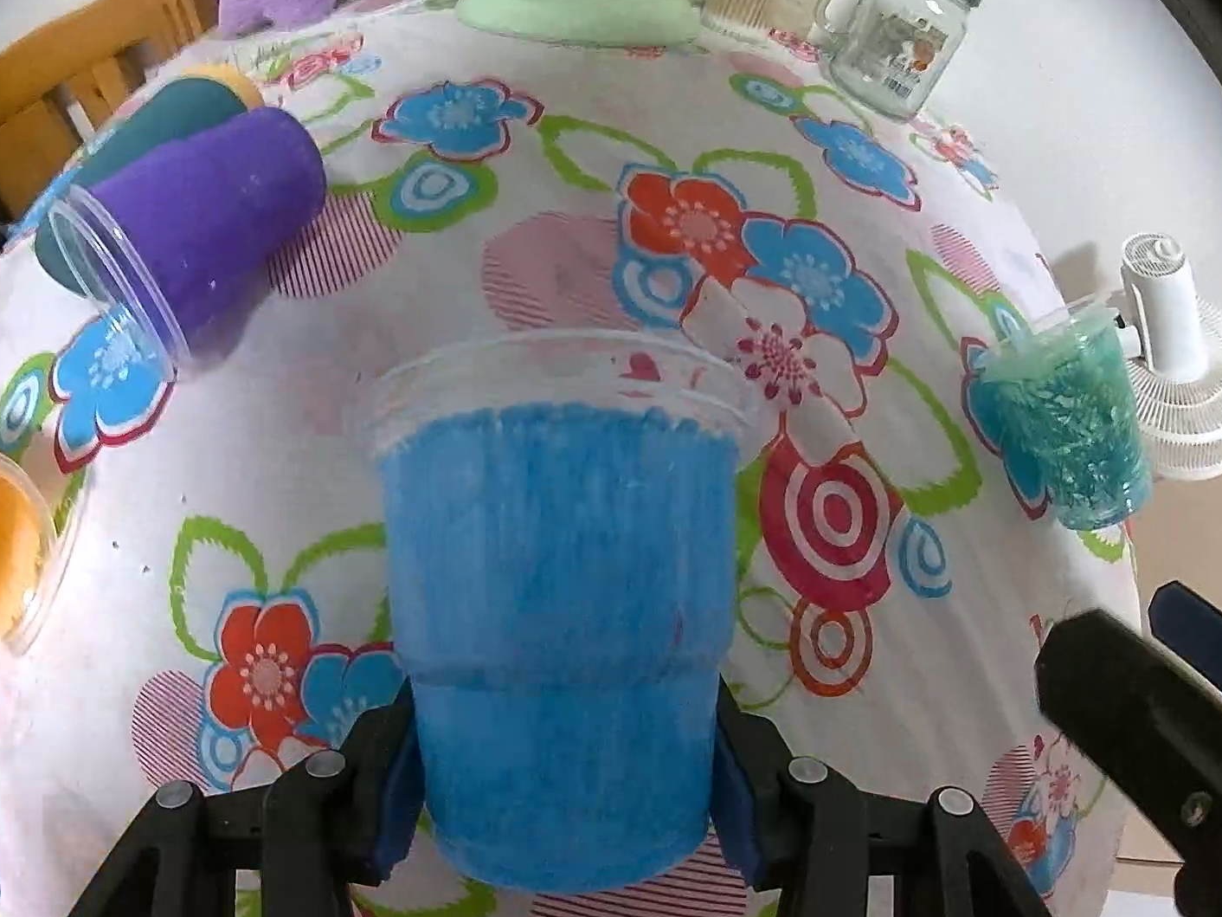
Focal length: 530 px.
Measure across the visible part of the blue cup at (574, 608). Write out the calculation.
Actual size ~ 5.4 cm
Opposite edges: (394, 639), (734, 581)
Apparent size = sqrt((734 - 394)**2 + (639 - 581)**2) = 345 px
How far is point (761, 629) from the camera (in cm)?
13.5
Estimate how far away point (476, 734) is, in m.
0.07
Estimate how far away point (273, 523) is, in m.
0.13
